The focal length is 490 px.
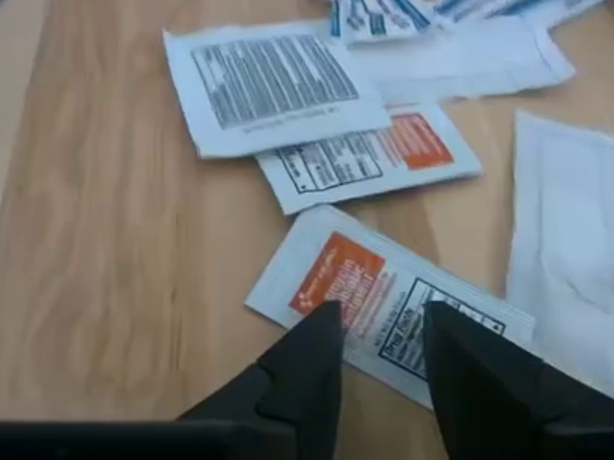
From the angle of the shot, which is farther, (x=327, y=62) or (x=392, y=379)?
(x=327, y=62)

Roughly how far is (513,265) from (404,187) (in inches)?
1.36

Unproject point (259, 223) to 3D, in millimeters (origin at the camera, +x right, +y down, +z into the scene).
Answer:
(-11, -2, 120)

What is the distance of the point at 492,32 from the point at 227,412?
15.8 cm

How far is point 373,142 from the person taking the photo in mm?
133

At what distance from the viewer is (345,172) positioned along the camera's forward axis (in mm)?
127

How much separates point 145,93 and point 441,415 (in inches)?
4.33

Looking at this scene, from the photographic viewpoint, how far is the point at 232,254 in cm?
11.5

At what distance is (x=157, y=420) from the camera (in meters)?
0.096

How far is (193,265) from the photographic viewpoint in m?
0.113

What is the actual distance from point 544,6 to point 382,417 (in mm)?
162

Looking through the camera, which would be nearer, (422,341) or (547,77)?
(422,341)

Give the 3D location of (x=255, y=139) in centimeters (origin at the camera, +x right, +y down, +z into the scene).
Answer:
(-1.3, -2.4, 12.9)

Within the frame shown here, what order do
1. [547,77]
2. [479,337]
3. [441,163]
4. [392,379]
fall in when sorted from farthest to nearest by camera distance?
1. [547,77]
2. [441,163]
3. [392,379]
4. [479,337]

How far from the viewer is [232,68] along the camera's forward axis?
14.1cm

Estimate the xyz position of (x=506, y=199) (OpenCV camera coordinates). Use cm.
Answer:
(5.5, -0.9, 13.1)

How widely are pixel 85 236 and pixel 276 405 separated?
0.073 meters

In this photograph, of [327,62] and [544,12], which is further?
[544,12]

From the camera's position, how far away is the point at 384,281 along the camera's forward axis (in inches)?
4.53

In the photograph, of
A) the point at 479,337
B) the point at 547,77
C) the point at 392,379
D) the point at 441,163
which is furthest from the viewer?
the point at 547,77

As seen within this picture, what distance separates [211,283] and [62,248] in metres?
0.034

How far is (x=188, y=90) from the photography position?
0.135 metres

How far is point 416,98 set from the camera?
0.146 meters
